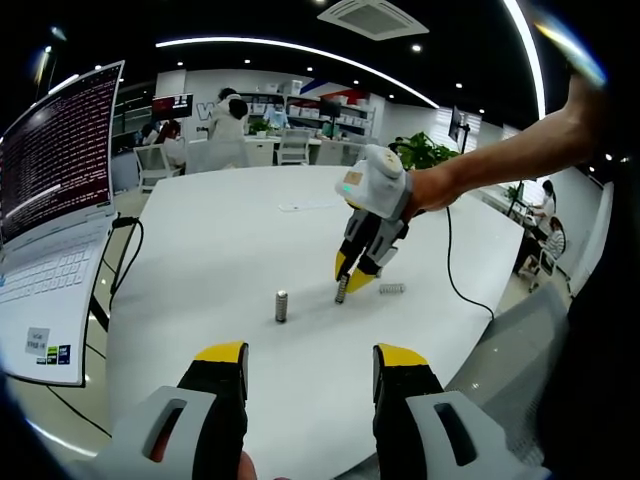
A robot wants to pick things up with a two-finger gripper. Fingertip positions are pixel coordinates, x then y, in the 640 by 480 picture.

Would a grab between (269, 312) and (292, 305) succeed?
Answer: Yes

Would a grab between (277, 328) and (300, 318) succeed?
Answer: No

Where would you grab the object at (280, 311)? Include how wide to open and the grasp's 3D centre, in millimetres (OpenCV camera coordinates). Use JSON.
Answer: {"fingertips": [[261, 309], [301, 308]], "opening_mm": 56, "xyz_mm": [-46, 82, 280]}

